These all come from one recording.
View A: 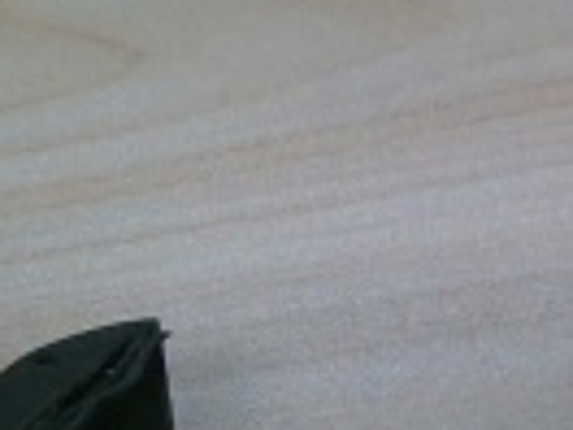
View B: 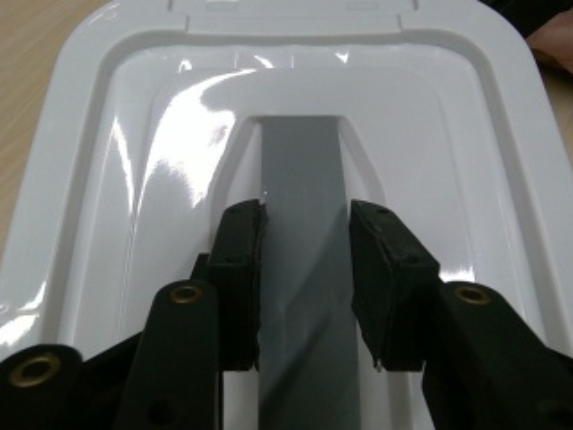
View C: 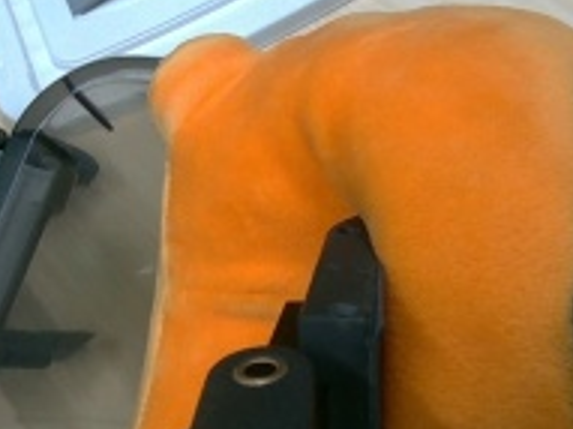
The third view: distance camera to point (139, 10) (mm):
425
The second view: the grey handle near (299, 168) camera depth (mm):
108
